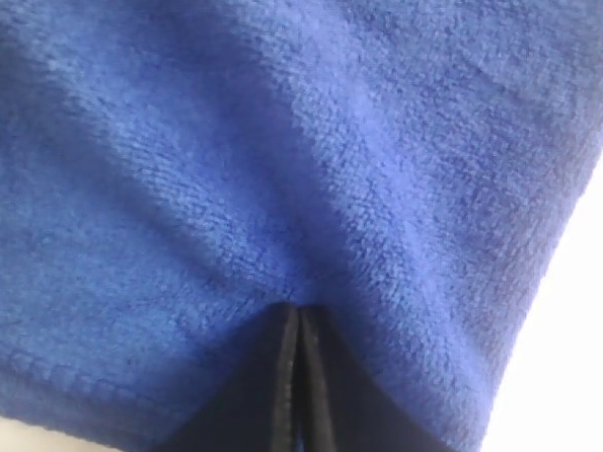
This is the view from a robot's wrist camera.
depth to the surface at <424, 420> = 11 cm
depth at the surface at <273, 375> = 9 cm
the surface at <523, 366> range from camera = 14 cm
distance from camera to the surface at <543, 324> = 14 cm
